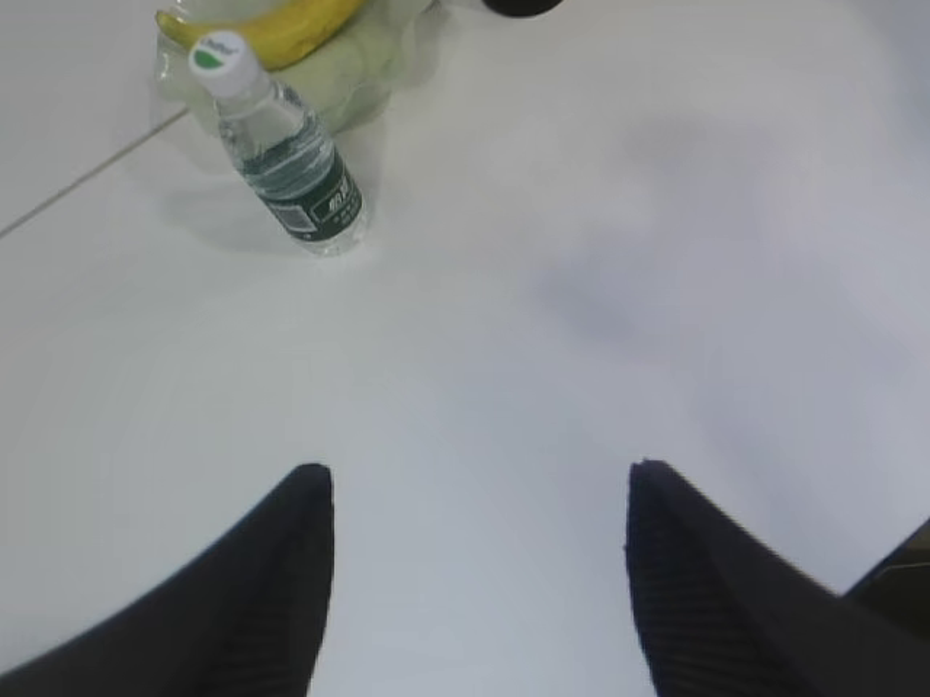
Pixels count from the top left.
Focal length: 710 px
Can you tell how far the bottle @ 282,151 is from the camera? [cm] Format: JSON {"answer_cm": 41.9}
Left or right of the claw is the bottle @ 282,151? Format: JSON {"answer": "left"}
Given the wrist camera frame, should the end effector be moved up or down to point directly at the bottle @ 282,151? Format: JSON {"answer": "up"}
